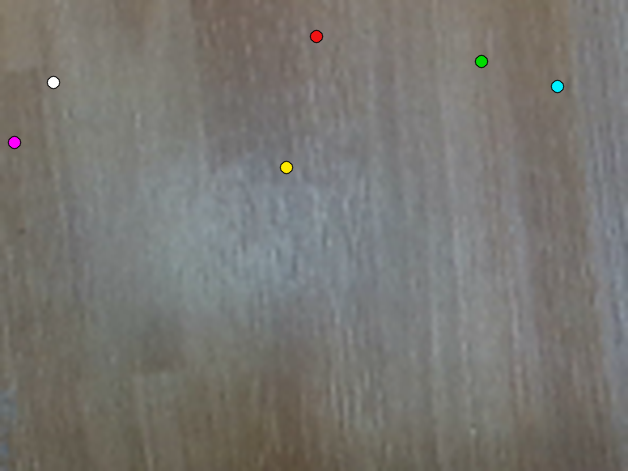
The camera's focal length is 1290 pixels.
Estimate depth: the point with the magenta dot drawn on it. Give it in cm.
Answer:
around 22.3cm
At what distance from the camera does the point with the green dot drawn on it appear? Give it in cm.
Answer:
around 23.6cm
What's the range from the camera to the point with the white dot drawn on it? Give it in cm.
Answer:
around 22.5cm
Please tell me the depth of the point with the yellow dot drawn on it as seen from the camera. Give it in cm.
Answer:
around 22.9cm
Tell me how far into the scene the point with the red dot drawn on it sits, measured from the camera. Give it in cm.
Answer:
around 23.2cm
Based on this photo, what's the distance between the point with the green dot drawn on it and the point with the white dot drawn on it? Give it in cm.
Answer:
around 7.6cm
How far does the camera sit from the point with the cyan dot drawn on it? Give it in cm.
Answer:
around 23.8cm
